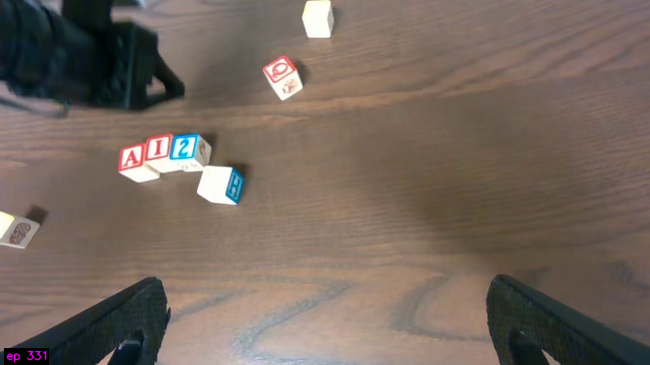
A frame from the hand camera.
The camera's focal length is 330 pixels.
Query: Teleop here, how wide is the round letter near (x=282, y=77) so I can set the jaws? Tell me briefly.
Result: Probably around 3.4 centimeters.
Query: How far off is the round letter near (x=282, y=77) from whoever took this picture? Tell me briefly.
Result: 35.7 centimeters or so.
